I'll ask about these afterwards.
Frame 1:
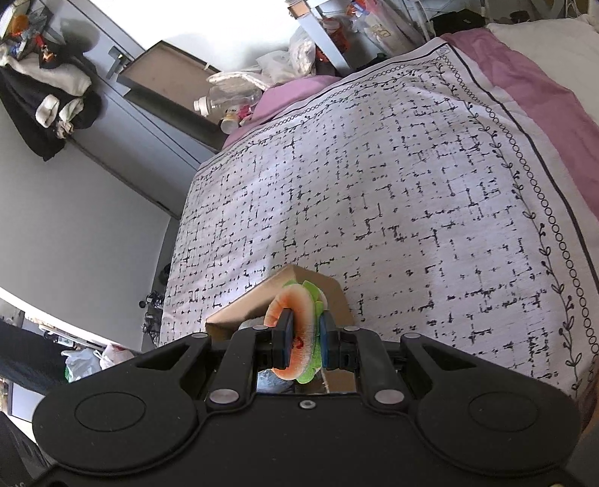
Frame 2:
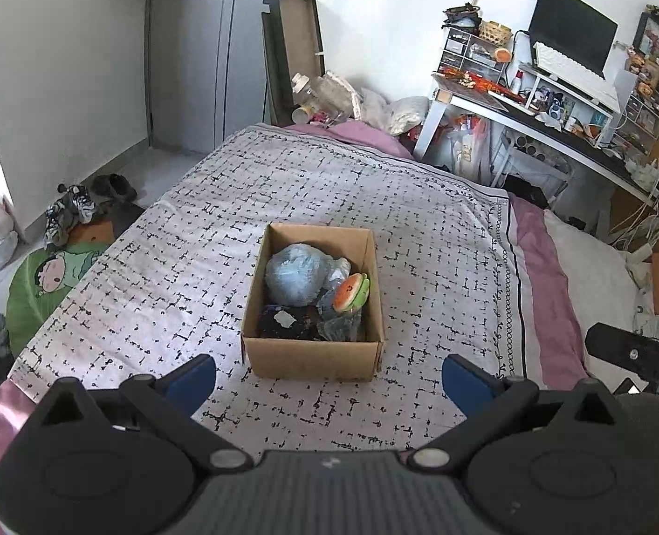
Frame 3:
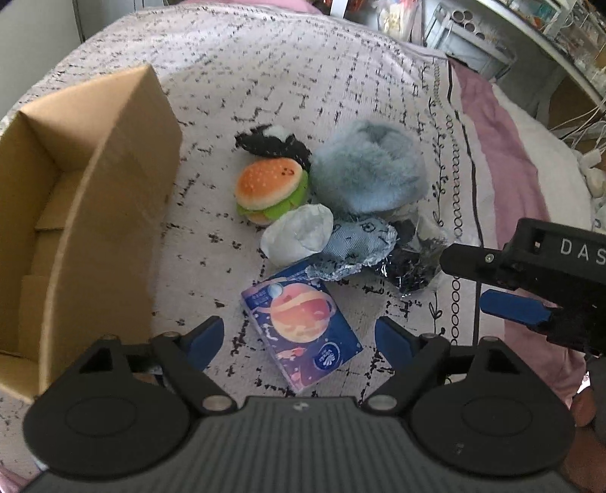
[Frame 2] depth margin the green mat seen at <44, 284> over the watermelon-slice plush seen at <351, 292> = 0.49 meters.
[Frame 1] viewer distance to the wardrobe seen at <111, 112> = 1.06 meters.
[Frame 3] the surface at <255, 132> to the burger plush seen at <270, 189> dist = 0.08 meters.
